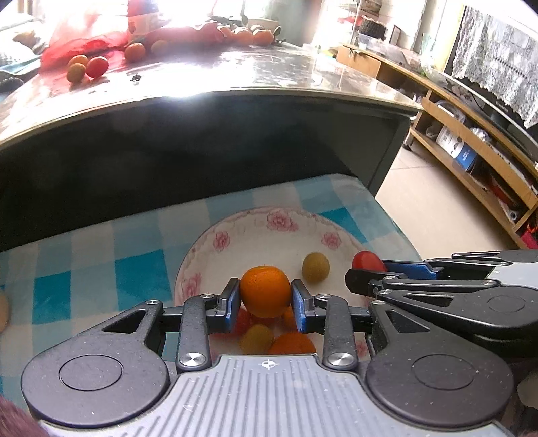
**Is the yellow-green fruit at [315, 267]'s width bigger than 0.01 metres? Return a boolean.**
True

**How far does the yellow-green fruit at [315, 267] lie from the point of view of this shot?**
0.226 metres

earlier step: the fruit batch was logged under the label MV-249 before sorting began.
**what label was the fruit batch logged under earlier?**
the fruit batch was logged under MV-249.

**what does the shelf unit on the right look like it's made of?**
it looks like it's made of wood.

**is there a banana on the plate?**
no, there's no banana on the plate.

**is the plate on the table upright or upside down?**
upright

